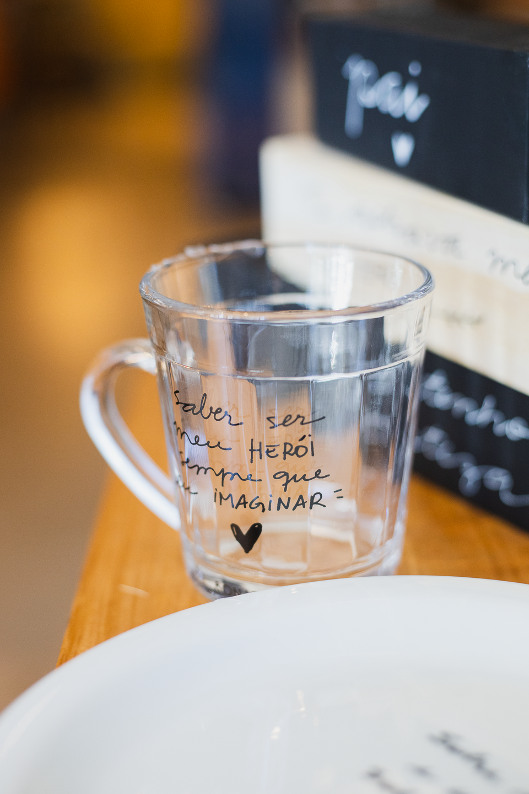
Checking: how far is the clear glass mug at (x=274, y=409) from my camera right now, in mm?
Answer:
291 mm
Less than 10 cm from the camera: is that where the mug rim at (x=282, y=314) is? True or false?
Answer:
false
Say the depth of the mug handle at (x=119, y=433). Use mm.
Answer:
341 mm
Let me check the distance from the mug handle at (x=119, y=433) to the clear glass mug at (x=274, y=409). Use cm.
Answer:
6.8 cm
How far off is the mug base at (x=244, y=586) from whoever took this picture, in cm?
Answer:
31.1 cm
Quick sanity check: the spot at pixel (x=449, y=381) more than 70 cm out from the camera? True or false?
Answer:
false
